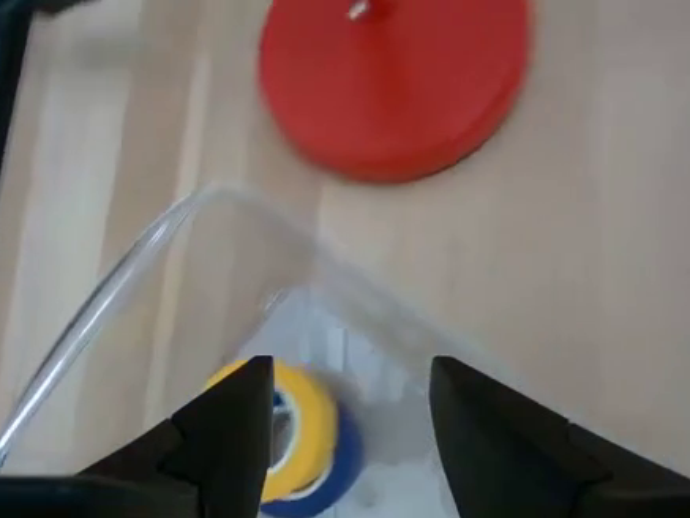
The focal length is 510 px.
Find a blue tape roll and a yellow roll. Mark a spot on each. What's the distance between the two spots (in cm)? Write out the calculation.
Blue tape roll: pixel (307, 502), depth: about 23.3 cm
Yellow roll: pixel (310, 405), depth: about 22.1 cm
Offset across the image: about 4.8 cm
Depth offset = 23.3 - 22.1 = 1.2 cm
Total distance = sqrt(offset across the image^2 + depth offset^2) = sqrt(4.8^2 + 1.2^2) = 4.9 cm
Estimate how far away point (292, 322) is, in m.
0.283
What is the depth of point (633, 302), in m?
0.237
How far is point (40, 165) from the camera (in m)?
0.359
